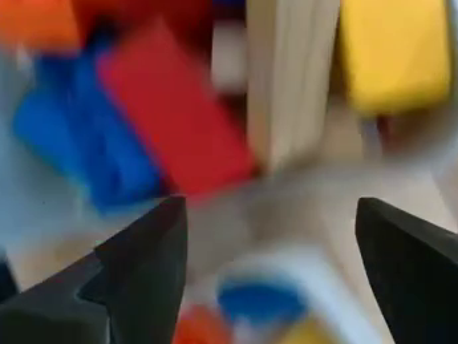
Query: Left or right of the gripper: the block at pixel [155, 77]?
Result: left
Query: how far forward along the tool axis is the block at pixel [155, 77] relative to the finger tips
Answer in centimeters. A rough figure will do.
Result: 5 centimeters
